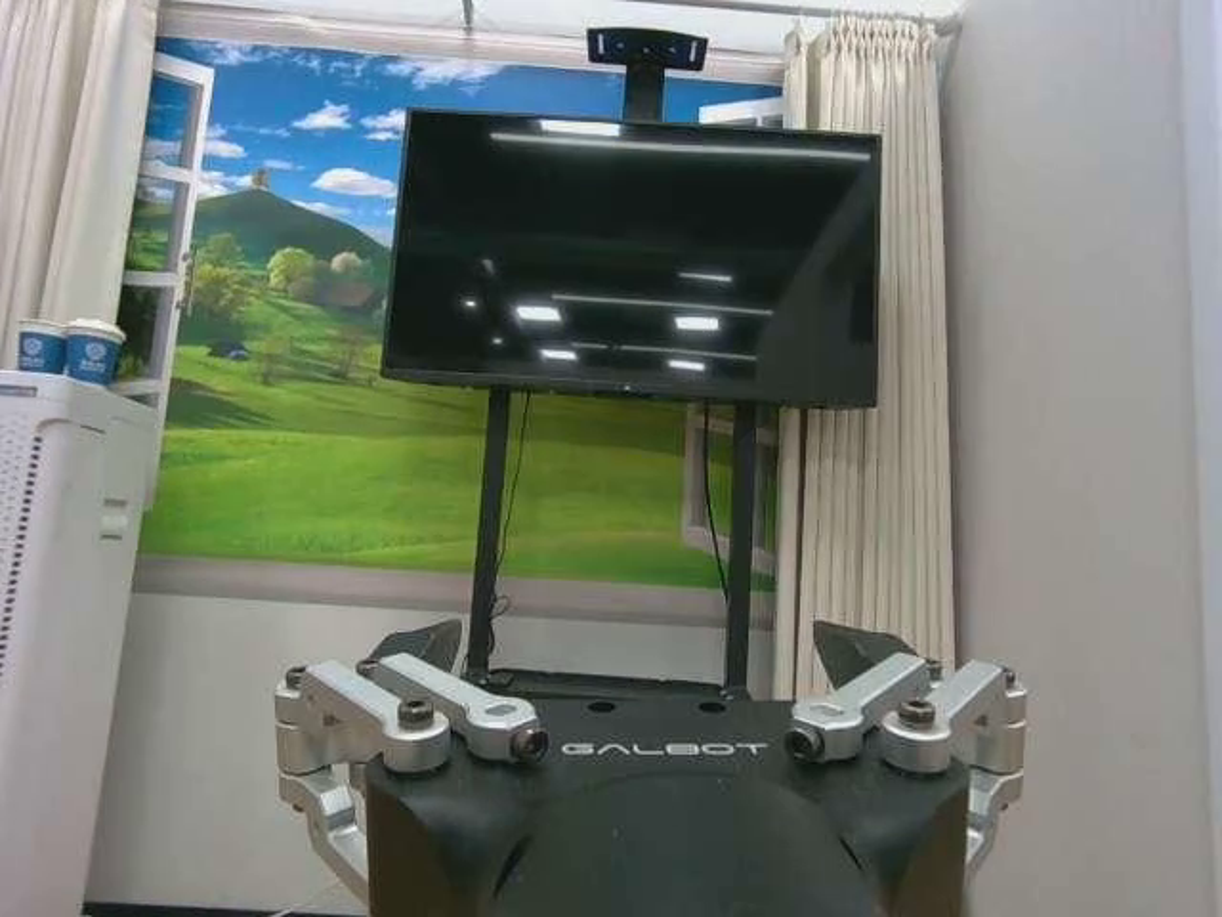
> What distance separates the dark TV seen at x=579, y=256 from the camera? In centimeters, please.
146.4 cm
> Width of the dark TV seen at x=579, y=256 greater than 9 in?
yes
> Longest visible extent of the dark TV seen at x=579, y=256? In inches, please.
37.2 in
